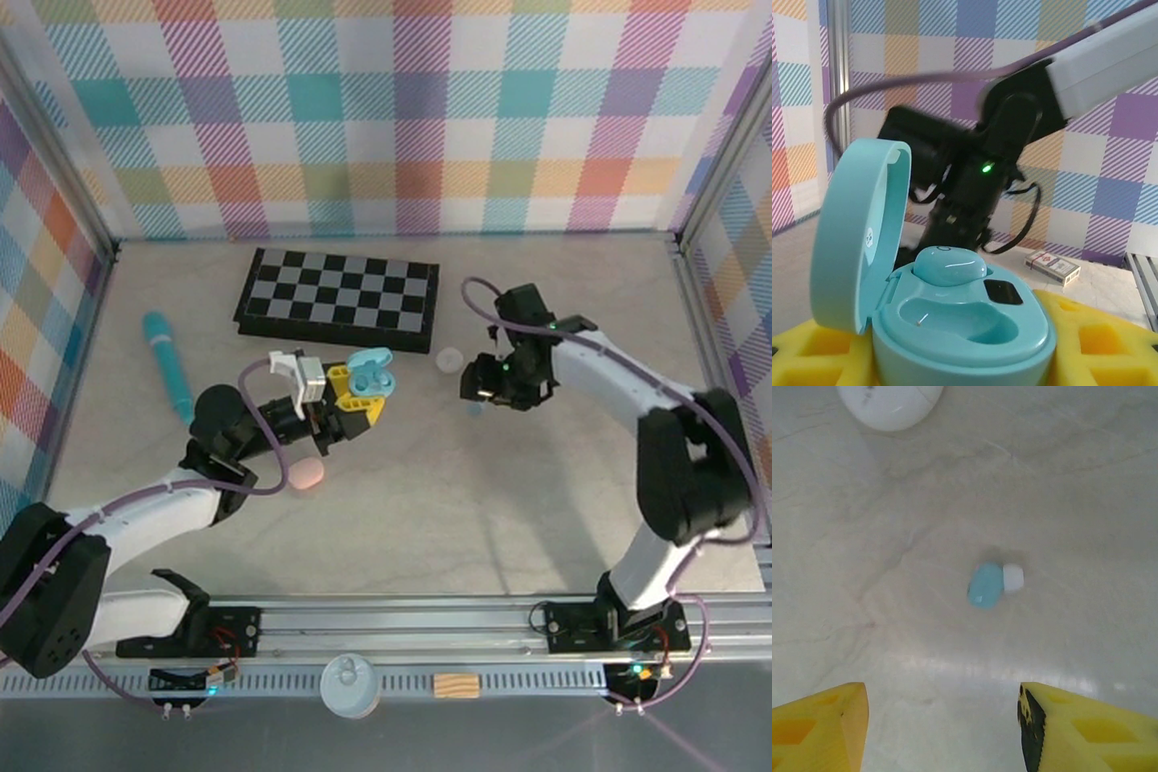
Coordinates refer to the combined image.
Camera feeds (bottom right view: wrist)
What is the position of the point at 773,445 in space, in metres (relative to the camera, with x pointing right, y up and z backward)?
(-0.108, 0.075, -0.168)

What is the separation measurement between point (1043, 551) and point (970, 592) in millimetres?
37

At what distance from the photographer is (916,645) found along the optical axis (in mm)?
173

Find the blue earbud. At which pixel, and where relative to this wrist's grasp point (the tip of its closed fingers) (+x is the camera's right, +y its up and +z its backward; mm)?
(993, 585), offset (19, 32, -48)

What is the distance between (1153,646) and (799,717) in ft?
0.45

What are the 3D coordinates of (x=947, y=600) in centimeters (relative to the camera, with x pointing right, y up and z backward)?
(-0.9, -1.1, -16.1)

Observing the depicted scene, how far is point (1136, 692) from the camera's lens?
14.6 cm

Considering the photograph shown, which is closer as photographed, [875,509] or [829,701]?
[829,701]

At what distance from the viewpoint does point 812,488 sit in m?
0.17

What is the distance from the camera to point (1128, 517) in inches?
5.14

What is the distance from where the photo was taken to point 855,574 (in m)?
0.17

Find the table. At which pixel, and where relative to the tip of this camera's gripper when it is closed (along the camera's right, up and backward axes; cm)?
[1101, 482], offset (6.1, 7.4, -3.8)

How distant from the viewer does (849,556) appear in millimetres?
171

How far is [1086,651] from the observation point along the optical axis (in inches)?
5.81

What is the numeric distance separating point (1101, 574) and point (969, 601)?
0.06 meters

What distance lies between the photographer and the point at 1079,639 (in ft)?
0.48

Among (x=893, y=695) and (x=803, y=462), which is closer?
(x=803, y=462)

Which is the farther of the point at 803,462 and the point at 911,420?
the point at 803,462

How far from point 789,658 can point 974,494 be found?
0.543 ft
